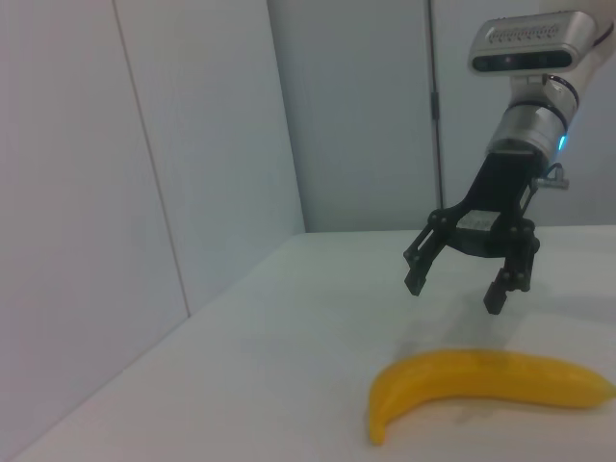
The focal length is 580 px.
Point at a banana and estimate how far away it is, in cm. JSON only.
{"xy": [481, 384], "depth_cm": 47.6}
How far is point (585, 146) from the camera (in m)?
0.822
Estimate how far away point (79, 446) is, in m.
0.510
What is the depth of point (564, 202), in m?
0.858
